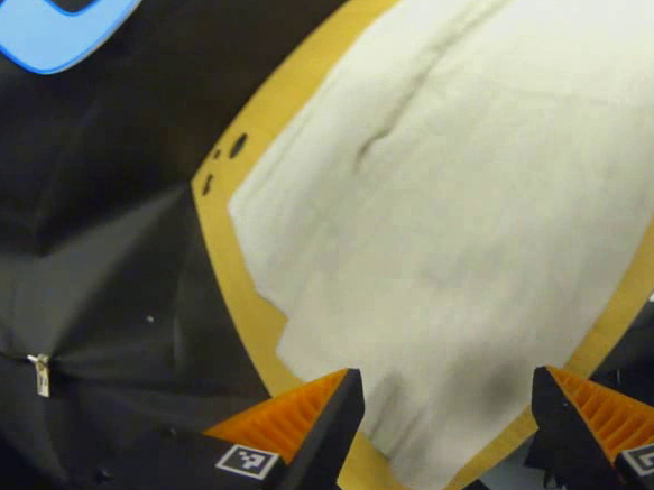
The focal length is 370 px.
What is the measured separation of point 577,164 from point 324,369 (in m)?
0.234

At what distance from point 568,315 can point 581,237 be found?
4.9 centimetres

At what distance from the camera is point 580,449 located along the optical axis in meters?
0.070

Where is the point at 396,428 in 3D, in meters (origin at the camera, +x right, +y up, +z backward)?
(0.033, -0.130, -0.195)

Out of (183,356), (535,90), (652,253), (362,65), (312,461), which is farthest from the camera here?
(183,356)

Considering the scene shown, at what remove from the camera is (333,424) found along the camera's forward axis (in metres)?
0.111

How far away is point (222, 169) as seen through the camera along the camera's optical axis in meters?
0.611

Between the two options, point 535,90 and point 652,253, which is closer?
point 652,253

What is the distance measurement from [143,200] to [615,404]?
757 millimetres

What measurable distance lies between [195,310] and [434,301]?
1.916ft

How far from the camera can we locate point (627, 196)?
0.137 m

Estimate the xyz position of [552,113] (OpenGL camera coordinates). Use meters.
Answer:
(0.146, 0.101, -0.189)

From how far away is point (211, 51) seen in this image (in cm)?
55.8

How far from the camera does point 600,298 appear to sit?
5.29 inches

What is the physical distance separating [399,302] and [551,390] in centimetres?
12.7

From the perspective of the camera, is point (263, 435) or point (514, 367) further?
point (514, 367)

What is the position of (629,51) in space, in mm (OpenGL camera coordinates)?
(206, 162, -152)

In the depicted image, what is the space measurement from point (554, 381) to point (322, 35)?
739mm

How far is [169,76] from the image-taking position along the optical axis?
1.786 ft

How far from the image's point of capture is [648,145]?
0.132 metres

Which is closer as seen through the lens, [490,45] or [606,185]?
[606,185]

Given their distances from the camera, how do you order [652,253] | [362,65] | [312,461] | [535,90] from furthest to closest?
[362,65] > [535,90] > [652,253] > [312,461]

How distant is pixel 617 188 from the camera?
5.59 inches
